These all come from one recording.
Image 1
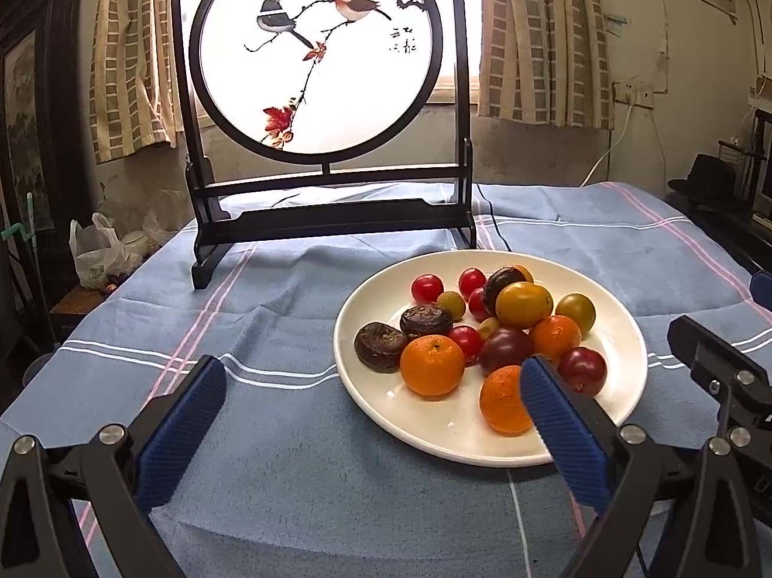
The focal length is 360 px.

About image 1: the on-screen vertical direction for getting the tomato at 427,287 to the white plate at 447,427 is down
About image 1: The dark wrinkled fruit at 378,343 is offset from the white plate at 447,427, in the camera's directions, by 1.8in left, 1.9in up and 1.9in forward.
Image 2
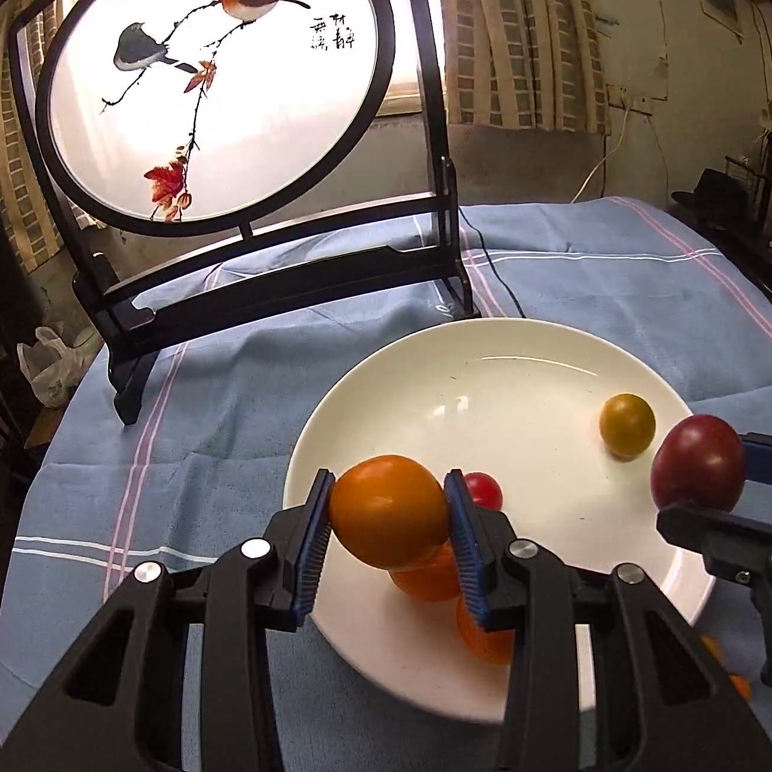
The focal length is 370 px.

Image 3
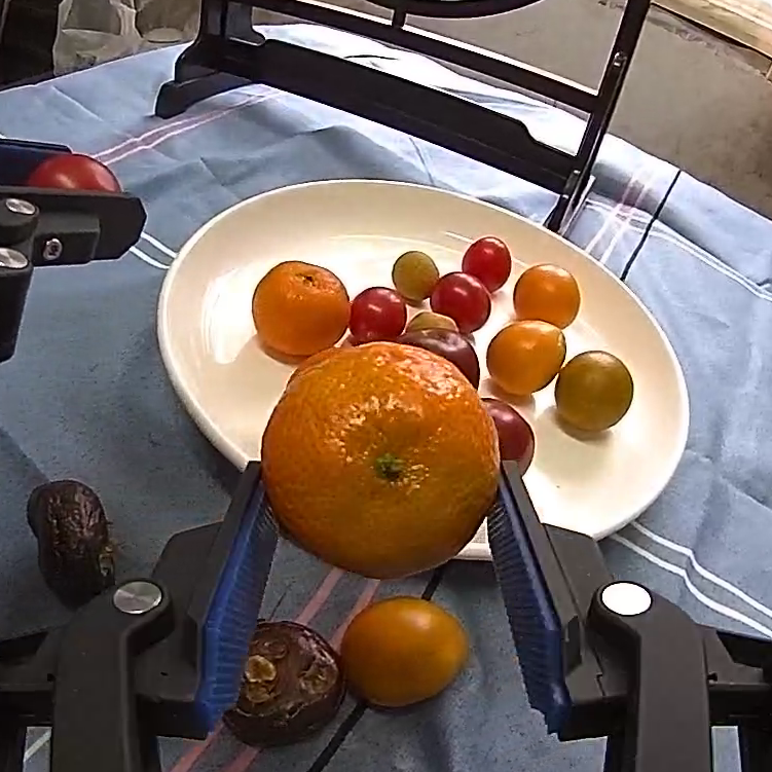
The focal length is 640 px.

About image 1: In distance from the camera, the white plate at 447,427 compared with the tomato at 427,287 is closer.
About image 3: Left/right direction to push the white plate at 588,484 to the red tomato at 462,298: left.
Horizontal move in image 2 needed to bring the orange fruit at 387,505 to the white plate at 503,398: right.
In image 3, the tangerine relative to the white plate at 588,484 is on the left.
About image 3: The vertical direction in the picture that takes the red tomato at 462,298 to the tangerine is down.
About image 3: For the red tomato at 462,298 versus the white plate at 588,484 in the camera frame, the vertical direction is up.
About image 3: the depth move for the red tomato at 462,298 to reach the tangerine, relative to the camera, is closer
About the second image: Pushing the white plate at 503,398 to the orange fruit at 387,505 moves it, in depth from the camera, closer
